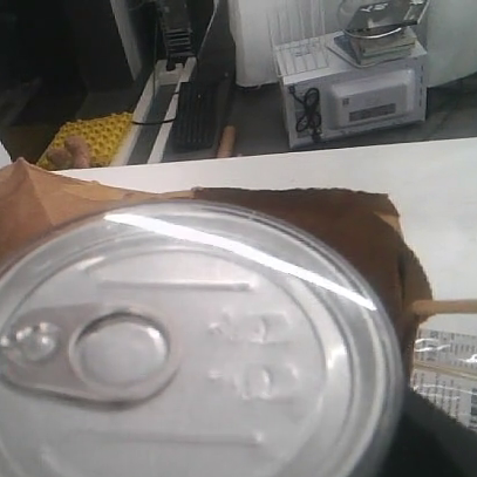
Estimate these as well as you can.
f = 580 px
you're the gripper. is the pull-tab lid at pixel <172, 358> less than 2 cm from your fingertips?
no
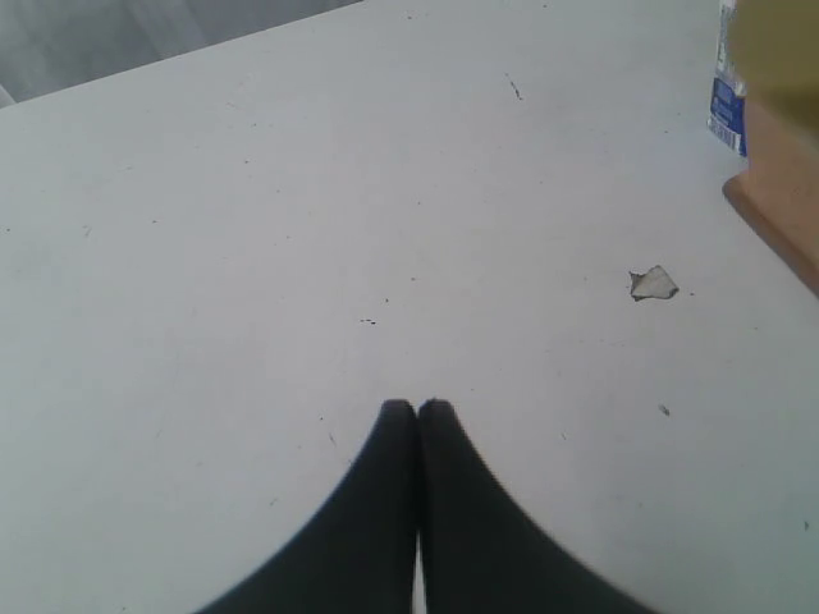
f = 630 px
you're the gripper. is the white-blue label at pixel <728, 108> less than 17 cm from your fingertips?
no
